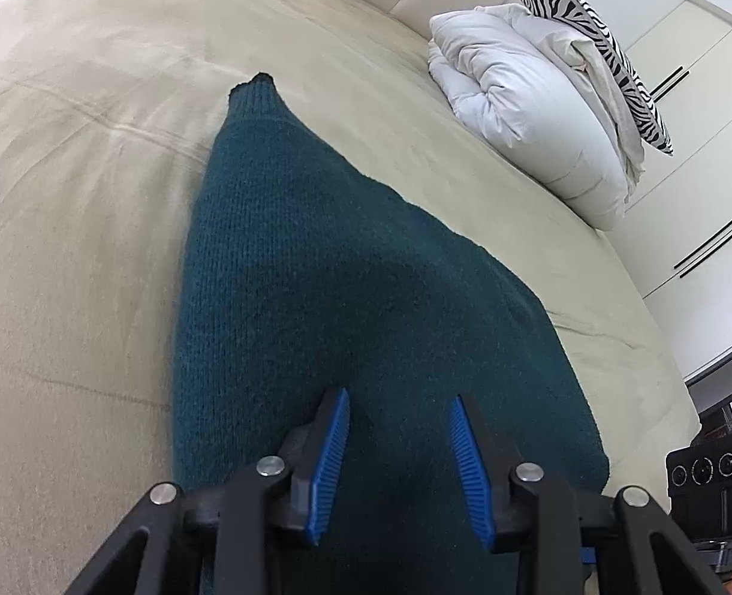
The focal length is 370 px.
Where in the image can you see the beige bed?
(56,161)

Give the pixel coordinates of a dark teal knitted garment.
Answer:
(350, 275)

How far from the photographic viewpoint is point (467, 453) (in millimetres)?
93

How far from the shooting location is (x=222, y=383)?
0.348ft

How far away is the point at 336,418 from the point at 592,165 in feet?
2.88

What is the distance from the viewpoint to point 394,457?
132 millimetres

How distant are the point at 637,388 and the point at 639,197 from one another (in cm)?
172.2

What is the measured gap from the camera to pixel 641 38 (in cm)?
148.0

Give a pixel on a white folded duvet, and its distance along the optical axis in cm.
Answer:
[524, 101], 59.1 cm

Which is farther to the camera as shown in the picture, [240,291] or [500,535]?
[240,291]

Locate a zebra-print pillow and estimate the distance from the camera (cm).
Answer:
(596,47), 55.3 cm

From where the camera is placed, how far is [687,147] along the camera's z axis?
1.32 metres

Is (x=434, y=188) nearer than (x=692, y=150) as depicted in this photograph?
Yes

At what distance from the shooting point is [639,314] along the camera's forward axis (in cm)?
79.5

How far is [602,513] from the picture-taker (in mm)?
59

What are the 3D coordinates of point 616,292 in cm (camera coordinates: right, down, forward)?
(56.9, -1.3, 69.7)

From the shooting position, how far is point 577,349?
13.97 inches

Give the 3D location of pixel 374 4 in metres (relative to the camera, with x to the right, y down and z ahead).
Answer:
(0.005, -1.352, 1.298)

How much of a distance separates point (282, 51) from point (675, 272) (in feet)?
6.57

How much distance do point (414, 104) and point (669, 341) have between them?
1.82m

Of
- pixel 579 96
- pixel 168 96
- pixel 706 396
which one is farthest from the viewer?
pixel 706 396
